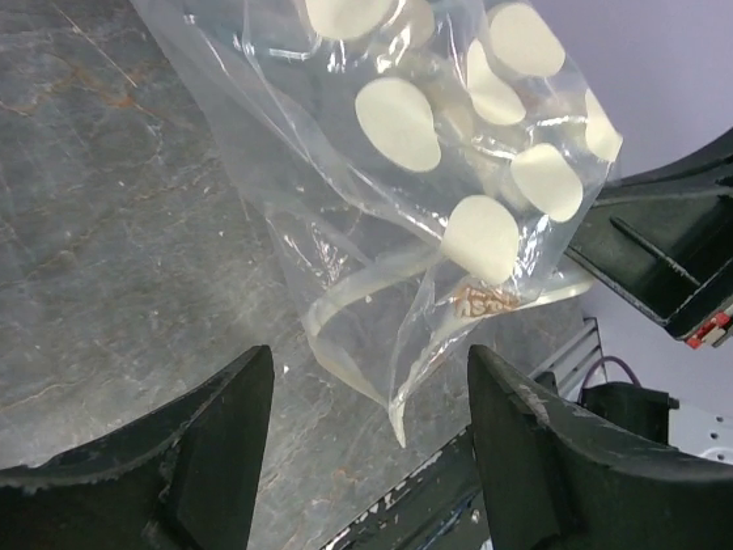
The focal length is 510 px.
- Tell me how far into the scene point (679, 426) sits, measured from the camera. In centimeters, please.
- 44.4 centimeters
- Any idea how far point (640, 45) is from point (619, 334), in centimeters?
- 41.3 centimeters
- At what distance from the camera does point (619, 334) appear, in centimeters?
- 77.7 centimeters
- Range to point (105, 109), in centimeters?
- 26.9 centimeters
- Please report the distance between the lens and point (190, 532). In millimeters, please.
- 81 millimeters
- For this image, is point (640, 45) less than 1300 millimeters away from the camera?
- yes
